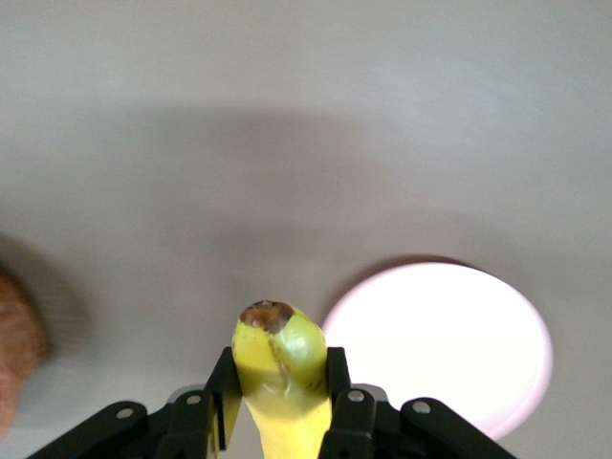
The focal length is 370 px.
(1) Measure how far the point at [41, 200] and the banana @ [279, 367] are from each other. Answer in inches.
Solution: approx. 13 inches
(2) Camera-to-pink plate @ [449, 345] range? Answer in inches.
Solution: approx. 13 inches
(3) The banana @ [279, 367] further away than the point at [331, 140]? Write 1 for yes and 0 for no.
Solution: 0
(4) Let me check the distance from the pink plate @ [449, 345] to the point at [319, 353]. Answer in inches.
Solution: approx. 10 inches
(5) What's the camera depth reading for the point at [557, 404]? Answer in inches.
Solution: approx. 14 inches
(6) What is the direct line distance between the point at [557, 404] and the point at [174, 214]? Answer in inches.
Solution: approx. 16 inches
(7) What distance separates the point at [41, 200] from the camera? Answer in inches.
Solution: approx. 14 inches
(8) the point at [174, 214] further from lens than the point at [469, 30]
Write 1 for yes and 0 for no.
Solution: 1
